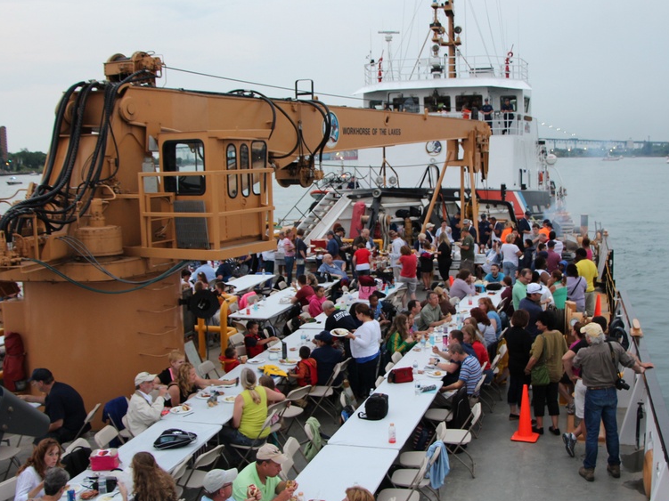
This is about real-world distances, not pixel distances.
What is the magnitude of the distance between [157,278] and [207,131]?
6.08 feet

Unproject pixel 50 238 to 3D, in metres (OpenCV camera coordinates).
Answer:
(-3.06, -0.12, 7.92)

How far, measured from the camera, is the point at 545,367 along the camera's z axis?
27.7ft

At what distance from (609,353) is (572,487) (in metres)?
1.47

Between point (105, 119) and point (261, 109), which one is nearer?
point (105, 119)

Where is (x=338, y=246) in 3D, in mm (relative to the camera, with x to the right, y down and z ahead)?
(117, -112, 17956)

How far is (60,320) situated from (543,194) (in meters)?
20.7

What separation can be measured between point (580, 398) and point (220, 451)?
13.1ft

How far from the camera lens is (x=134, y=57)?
828cm

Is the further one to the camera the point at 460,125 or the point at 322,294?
the point at 460,125

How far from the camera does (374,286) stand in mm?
13407

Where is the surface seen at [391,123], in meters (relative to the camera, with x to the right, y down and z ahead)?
(1.13, -2.51, 14.12)

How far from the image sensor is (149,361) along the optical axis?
8986 mm

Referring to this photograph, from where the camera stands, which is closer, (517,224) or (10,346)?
(10,346)

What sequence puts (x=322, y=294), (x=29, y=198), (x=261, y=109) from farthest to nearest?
(x=322, y=294)
(x=261, y=109)
(x=29, y=198)

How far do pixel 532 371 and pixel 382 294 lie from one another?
4713 mm

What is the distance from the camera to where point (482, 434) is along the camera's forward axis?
8.86m

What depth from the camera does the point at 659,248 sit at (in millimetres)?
42174

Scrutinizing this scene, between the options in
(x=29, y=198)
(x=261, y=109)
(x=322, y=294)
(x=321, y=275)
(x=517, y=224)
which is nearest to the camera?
(x=29, y=198)

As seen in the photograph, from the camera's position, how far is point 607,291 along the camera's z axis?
1627 centimetres

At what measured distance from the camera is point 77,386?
28.6 feet

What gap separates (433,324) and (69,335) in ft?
17.4

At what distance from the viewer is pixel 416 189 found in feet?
75.0
